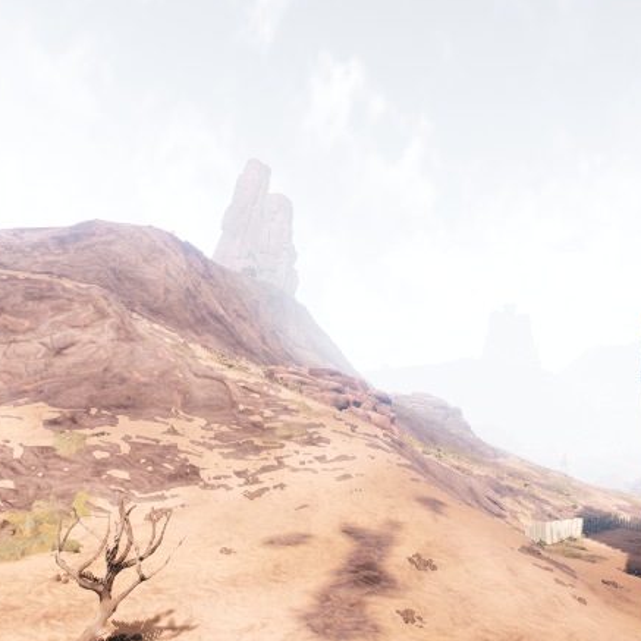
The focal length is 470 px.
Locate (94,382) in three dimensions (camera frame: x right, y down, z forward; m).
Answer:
(-10.16, 2.82, 21.40)

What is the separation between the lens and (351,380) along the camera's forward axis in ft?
143

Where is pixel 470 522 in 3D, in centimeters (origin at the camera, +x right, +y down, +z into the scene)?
(460, 624, 1440)

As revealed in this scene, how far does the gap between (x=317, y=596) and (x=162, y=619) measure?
9.44 feet

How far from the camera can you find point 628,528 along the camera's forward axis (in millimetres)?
38986

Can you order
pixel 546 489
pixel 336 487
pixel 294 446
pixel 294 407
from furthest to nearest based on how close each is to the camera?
pixel 546 489, pixel 294 407, pixel 294 446, pixel 336 487

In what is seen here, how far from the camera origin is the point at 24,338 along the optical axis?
75.3 feet

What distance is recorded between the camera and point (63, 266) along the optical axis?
36457mm

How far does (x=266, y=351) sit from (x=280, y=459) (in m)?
33.8

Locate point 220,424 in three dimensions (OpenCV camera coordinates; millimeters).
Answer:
(-4232, 4477, 20147)

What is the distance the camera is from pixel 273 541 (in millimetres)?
11578

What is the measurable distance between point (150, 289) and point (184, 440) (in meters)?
23.1

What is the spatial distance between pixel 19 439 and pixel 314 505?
985 centimetres

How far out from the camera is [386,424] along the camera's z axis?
3515 cm

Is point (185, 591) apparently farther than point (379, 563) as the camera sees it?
No

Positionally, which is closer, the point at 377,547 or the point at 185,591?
the point at 185,591

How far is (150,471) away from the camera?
1535 cm

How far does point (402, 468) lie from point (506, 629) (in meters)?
10.3

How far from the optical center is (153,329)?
90.7ft

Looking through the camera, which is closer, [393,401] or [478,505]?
[478,505]

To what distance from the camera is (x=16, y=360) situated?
2214 centimetres

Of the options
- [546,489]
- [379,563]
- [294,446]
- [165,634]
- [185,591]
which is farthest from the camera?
[546,489]

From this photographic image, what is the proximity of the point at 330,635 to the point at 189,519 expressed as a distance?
21.4 ft
